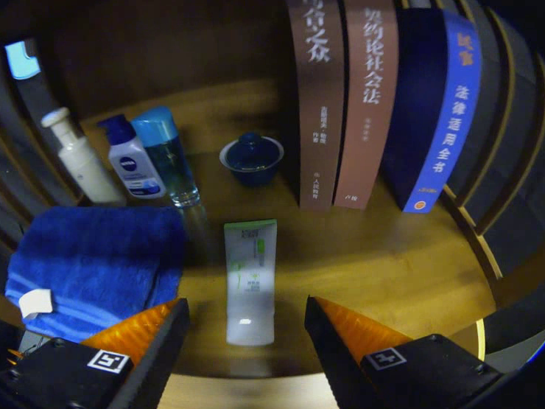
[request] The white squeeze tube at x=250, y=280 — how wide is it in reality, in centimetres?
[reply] 4.2cm
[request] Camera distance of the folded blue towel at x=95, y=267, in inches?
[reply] 6.6in
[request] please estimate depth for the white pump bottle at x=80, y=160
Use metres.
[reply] 0.227m
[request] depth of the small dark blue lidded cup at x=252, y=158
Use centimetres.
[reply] 26.7cm
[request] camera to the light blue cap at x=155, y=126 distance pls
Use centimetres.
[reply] 20.0cm
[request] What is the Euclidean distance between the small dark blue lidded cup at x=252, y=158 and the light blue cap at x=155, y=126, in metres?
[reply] 0.115m
